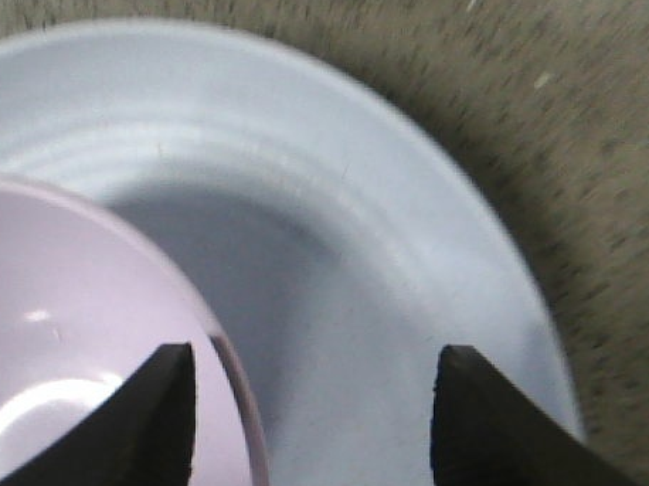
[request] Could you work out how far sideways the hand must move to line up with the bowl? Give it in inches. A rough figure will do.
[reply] left 3 inches
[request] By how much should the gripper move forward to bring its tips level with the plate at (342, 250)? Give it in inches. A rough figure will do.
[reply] roughly 3 inches
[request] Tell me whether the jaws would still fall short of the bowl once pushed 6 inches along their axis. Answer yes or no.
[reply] no
